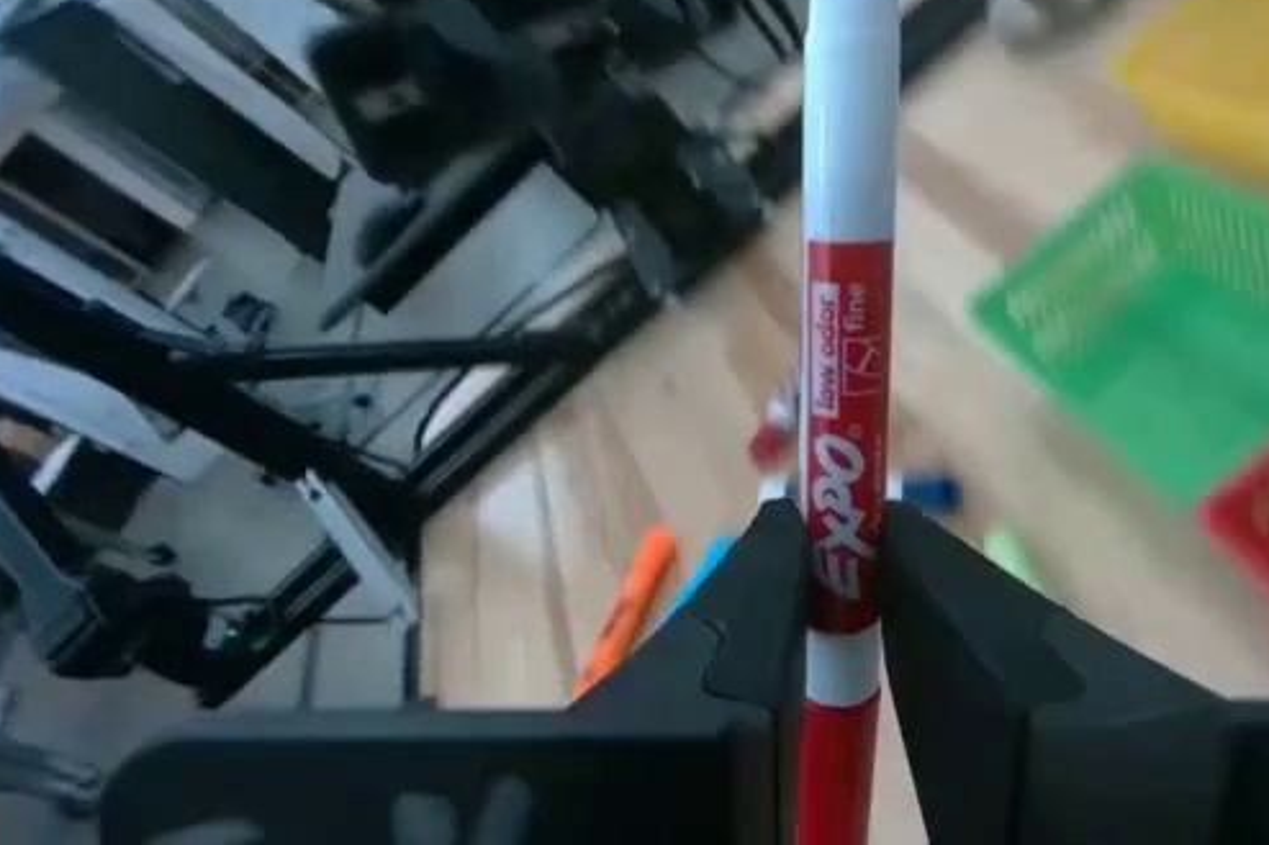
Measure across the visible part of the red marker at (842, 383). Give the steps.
Real size ≈ 1.0 cm
Endpoints: (796, 382), (889, 385)
Size in pixels = √((889 − 796)² + (385 − 382)²) = 93 px
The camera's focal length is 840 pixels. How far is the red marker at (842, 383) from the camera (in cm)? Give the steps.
Depth = focal length × real size / size in pixels = 840 × 1.0 / 93 = 9.0 cm
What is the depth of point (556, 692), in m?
0.510
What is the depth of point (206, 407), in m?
0.618
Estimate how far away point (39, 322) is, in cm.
54.8
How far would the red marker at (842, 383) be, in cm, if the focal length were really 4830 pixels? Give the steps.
Depth = focal length × real size / size in pixels = 4830 × 1.0 / 93 = 51.9 cm
